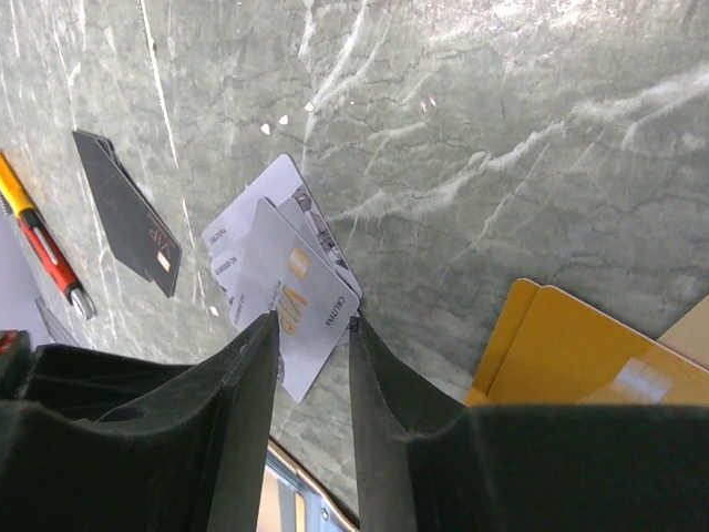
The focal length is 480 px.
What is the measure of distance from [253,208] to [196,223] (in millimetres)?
53

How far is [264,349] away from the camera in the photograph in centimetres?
11.7

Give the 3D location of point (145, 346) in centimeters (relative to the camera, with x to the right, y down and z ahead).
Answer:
(-16.7, 6.4, 37.4)

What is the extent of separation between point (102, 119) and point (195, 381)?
217 millimetres

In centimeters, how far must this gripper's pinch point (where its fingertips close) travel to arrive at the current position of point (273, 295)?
5.4

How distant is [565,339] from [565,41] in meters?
0.062

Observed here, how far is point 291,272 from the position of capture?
0.182 m

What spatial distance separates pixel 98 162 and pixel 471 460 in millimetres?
295

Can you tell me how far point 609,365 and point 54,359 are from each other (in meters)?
0.196

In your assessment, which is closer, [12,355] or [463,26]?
[463,26]

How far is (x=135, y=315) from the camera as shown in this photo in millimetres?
355

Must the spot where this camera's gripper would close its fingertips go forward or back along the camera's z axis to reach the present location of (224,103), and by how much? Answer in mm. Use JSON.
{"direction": "forward", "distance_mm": 20}

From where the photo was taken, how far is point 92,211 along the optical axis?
32.9 cm

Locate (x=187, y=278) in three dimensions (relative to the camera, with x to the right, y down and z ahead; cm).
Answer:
(-9.1, 0.7, 25.6)

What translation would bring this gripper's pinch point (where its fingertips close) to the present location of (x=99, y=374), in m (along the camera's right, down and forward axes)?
(-0.094, 0.027, 0.047)

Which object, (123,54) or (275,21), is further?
(123,54)

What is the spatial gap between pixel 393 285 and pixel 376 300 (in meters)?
0.011

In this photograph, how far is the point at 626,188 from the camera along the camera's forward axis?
3.61 inches

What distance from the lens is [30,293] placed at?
0.689 meters

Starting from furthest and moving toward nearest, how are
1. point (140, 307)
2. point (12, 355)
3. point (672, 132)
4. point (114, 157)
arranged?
point (140, 307)
point (114, 157)
point (12, 355)
point (672, 132)

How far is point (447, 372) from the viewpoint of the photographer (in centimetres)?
14.6

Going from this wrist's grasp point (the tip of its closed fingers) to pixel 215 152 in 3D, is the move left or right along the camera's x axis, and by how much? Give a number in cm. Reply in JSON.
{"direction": "left", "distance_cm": 4.1}

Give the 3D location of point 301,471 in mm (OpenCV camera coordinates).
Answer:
(-28, 107, 249)

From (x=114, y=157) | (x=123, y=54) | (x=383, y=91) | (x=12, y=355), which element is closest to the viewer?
(x=383, y=91)

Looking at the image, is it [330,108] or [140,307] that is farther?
[140,307]

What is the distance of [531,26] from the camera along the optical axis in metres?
0.091

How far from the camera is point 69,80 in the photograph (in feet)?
0.856
